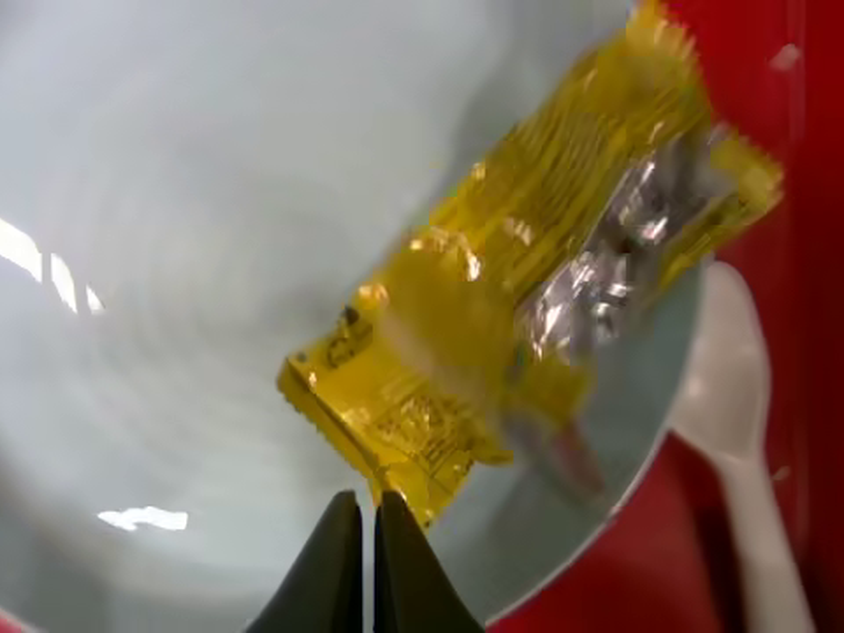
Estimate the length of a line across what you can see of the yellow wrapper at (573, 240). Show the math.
Actual span ≈ 10.6 cm
Edge pixels: (354, 465), (708, 103)
Span in the image = √((708 − 354)² + (465 − 103)²) = 506 px
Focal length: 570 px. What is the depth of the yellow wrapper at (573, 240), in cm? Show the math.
Depth = focal length × actual span / span in the image = 570 × 10.6 / 506 = 11.9 cm
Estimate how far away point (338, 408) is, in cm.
12.2
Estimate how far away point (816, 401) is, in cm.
15.9
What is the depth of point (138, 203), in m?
0.13
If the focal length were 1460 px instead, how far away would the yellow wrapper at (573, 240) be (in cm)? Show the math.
Depth = focal length × actual span / span in the image = 1460 × 10.6 / 506 = 30.6 cm
